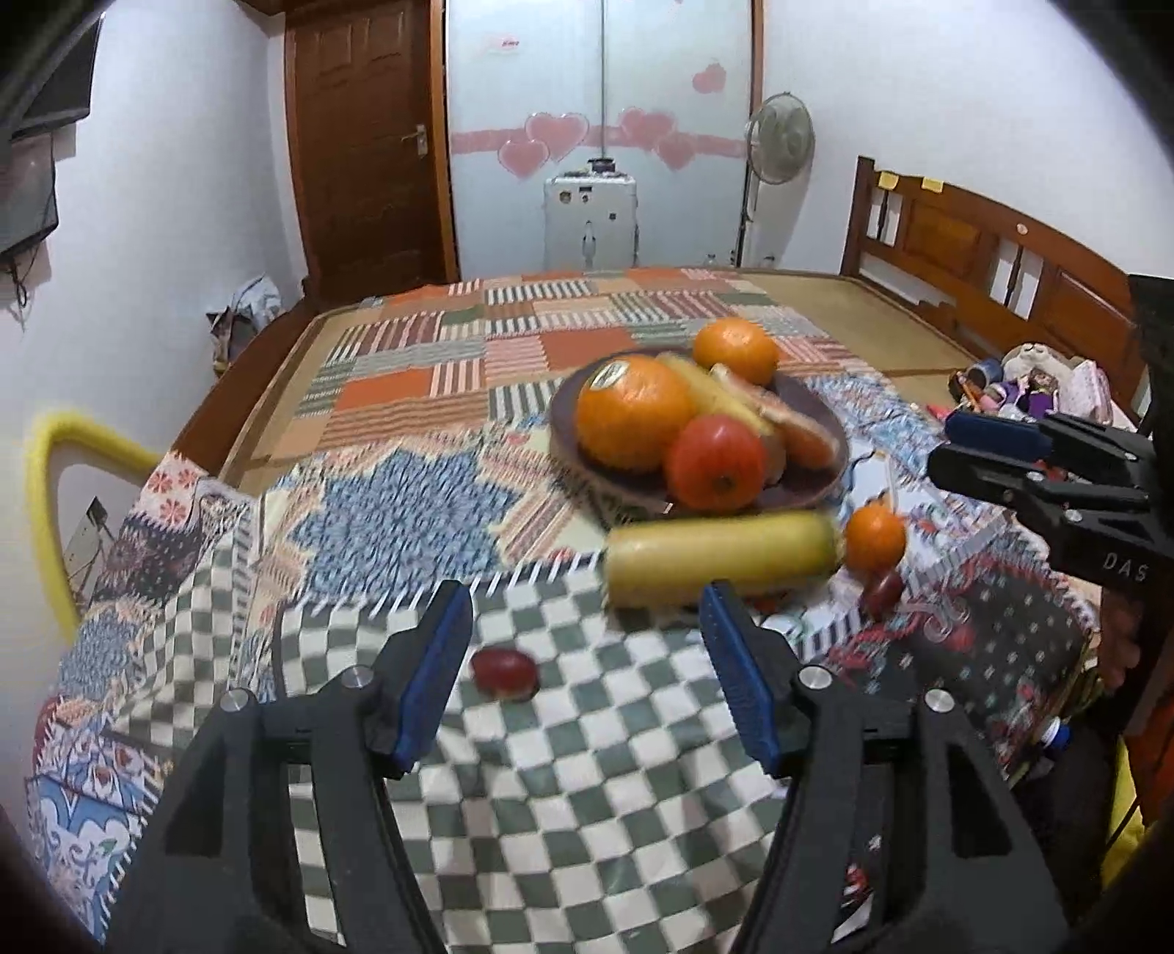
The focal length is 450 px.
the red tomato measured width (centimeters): 4.8
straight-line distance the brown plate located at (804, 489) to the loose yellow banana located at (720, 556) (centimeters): 8.5
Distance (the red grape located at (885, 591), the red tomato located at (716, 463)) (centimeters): 10.7
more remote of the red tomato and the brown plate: brown plate
